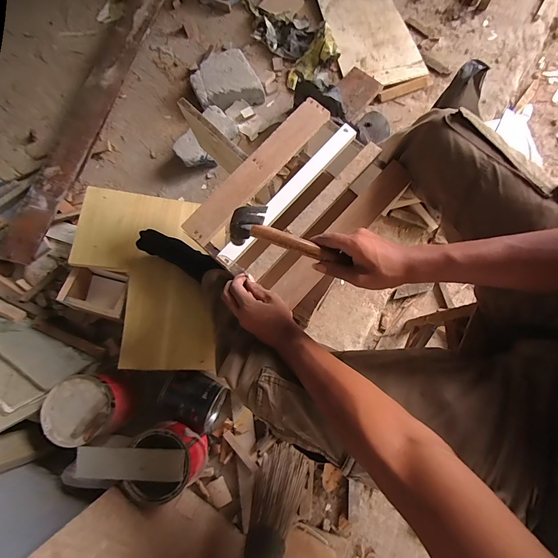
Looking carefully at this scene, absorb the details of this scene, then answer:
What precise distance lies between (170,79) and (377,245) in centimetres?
109.3

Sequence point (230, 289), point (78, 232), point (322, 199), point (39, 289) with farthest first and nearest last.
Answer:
point (39, 289)
point (78, 232)
point (322, 199)
point (230, 289)

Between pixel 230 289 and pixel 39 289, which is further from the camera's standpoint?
pixel 39 289

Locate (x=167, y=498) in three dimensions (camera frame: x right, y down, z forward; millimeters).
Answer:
(-236, 470, 691)

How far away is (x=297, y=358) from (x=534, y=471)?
0.963 ft

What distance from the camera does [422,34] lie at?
3.532 feet

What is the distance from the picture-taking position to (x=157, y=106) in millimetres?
1104

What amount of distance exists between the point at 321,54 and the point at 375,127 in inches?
12.84

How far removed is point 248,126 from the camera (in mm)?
1055

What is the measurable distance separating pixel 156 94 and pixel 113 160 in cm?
28.2

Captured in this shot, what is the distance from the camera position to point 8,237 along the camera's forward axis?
0.98 meters

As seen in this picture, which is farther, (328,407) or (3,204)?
(3,204)

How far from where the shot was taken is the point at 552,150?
0.98 meters

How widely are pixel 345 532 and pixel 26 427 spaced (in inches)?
32.76

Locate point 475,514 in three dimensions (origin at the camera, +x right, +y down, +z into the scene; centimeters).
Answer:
(13.6, 16.3, 21.6)

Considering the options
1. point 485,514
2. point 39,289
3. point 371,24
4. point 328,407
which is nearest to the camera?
point 485,514

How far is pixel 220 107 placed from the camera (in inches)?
41.13

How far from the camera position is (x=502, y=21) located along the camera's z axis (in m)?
1.06

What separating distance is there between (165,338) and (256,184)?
465 millimetres

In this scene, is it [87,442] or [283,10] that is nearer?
[87,442]

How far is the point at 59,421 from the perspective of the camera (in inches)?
29.68

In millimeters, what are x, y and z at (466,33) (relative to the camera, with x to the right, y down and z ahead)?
(637, -830, 1046)

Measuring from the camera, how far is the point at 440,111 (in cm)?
47.8
